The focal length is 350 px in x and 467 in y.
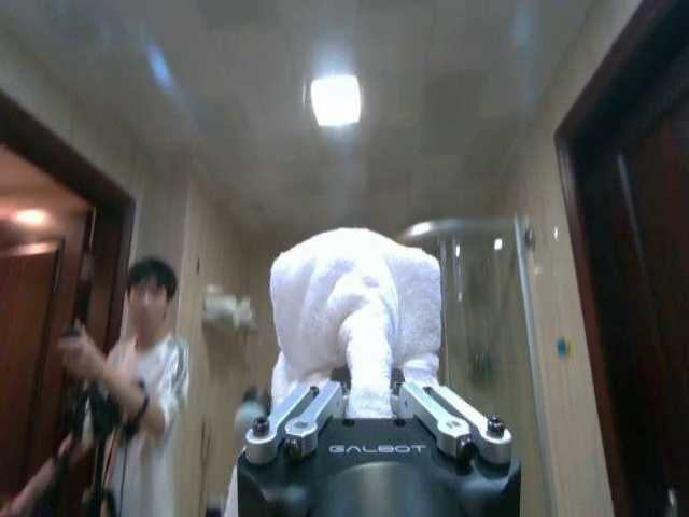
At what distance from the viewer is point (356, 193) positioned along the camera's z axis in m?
2.49

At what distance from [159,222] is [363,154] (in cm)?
123.8

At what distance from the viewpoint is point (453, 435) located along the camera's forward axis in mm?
129

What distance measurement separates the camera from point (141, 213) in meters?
2.03

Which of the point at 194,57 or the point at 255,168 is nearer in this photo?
the point at 194,57

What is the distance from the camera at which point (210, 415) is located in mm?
2231

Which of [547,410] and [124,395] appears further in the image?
[547,410]

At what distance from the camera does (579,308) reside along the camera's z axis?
149.0cm

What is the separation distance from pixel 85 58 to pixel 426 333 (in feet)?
6.06

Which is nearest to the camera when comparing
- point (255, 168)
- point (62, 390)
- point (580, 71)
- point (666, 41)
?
point (666, 41)

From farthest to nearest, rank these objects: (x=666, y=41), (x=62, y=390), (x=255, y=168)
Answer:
(x=255, y=168) > (x=62, y=390) > (x=666, y=41)

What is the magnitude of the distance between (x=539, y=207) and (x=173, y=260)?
6.642ft

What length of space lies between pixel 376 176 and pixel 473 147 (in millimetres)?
616

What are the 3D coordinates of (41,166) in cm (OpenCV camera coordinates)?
(-139.2, -32.6, 156.8)

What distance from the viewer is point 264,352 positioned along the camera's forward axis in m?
2.87

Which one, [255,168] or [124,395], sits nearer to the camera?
[124,395]

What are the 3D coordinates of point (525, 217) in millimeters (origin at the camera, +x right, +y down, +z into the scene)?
(1027, -196, 1985)

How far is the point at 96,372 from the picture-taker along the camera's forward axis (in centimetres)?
113.2

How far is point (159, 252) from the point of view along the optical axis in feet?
6.52

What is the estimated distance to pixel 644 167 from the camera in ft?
4.10

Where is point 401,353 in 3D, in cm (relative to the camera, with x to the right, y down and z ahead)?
(3.5, 4.4, 22.4)

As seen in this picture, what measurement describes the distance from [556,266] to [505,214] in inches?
25.56
